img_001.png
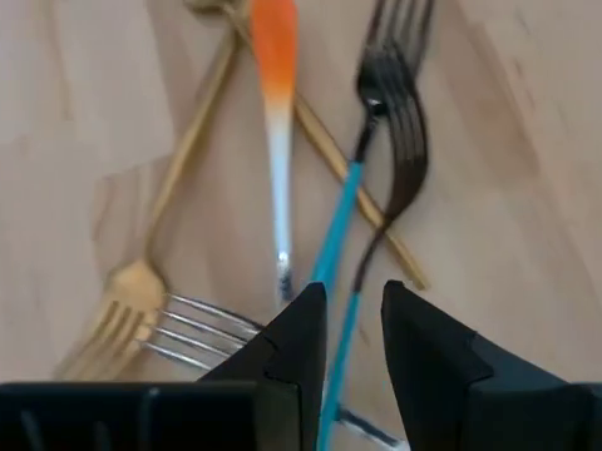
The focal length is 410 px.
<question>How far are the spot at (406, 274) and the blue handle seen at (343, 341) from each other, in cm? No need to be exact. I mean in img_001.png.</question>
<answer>4 cm</answer>
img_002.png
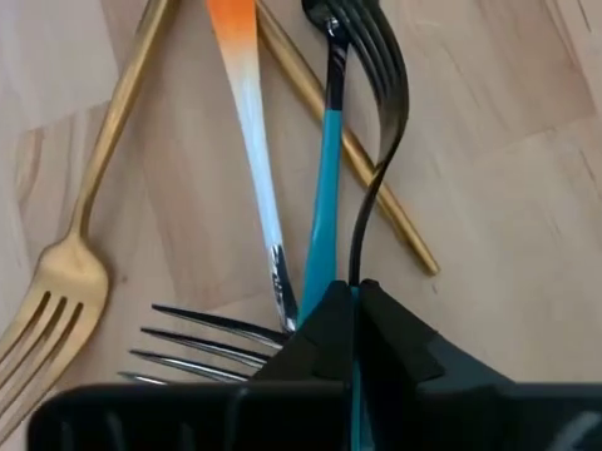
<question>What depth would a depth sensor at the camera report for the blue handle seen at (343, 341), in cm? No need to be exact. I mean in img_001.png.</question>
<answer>15 cm</answer>
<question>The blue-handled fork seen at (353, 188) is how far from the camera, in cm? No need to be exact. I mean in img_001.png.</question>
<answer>16 cm</answer>
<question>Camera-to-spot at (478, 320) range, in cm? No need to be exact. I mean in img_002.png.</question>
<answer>12 cm</answer>
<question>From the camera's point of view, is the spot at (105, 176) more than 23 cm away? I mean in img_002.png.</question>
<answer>no</answer>
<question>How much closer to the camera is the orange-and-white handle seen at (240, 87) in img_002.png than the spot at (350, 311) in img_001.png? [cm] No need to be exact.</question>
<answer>3 cm</answer>
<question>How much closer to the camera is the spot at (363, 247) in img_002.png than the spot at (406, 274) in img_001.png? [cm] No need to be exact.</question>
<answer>3 cm</answer>
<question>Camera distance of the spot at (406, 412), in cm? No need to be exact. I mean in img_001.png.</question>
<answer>9 cm</answer>
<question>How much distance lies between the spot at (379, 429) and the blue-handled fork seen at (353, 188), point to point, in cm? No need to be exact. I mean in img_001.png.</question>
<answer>9 cm</answer>
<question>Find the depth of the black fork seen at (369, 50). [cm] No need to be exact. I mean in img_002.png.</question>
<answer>13 cm</answer>
